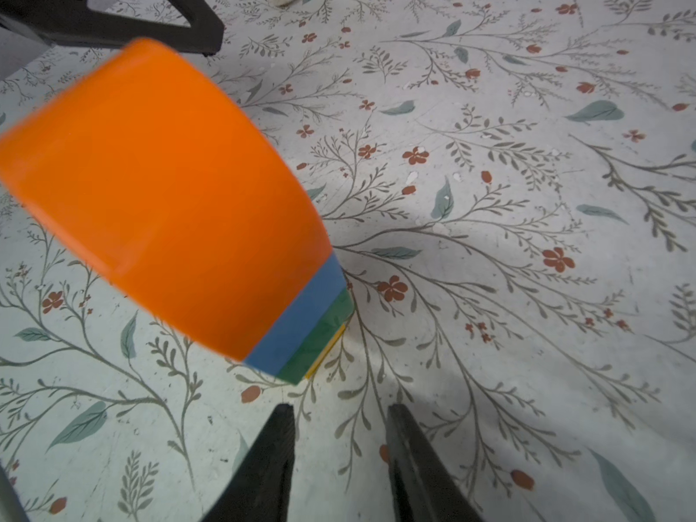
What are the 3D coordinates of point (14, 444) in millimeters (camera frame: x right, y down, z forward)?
(-187, 96, 159)

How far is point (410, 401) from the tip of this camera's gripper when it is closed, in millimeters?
57

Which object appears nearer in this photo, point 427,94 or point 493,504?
point 493,504

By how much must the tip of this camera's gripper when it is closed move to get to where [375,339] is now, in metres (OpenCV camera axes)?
(0.017, -0.011, 0.060)

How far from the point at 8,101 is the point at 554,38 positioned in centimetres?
60.8

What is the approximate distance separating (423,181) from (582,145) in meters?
0.102

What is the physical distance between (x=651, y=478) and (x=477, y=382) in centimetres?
6.6

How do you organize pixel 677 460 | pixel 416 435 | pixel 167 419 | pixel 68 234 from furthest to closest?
pixel 167 419
pixel 677 460
pixel 416 435
pixel 68 234

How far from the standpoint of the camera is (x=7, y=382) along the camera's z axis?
0.580ft

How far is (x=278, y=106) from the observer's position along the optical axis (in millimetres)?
259

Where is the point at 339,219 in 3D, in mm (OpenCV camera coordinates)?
(-6, -26, 194)

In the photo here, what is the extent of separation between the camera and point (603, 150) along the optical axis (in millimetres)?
187

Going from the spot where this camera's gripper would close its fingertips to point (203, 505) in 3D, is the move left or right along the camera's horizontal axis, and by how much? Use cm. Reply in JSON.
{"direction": "left", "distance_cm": 6.4}

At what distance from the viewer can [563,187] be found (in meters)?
0.179

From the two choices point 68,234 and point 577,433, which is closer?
point 68,234

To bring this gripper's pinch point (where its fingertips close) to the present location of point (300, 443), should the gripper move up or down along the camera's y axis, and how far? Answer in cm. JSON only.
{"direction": "down", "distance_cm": 3.2}

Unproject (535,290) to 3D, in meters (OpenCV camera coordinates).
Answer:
(0.097, 0.014, 0.155)

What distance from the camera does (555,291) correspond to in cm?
15.4

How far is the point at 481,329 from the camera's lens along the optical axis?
0.151 meters

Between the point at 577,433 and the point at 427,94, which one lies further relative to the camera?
the point at 427,94

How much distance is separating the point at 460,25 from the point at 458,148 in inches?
5.81

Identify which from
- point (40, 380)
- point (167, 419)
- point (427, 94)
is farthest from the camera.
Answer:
point (427, 94)

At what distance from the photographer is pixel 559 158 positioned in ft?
0.620

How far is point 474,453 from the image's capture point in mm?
129

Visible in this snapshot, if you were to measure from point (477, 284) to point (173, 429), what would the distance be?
176 mm

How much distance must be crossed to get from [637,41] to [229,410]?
0.370 metres

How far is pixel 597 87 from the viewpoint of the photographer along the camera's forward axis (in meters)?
0.211
